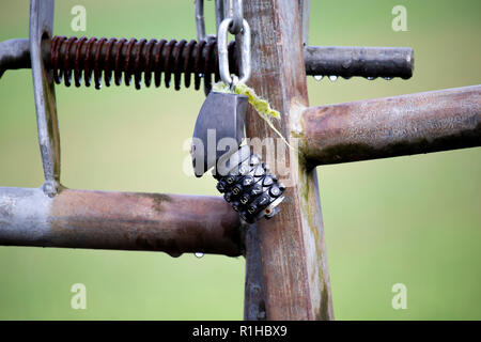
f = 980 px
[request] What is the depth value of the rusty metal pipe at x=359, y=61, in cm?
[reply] Approx. 77.0 cm
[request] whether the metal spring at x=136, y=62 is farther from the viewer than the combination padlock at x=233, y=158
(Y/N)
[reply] Y
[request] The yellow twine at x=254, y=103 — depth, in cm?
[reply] Approx. 62.4 cm
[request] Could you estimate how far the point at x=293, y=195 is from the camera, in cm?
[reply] Approx. 62.5 cm
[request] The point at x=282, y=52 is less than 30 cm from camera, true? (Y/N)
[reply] N
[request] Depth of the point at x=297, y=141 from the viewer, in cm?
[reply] Approx. 63.2 cm
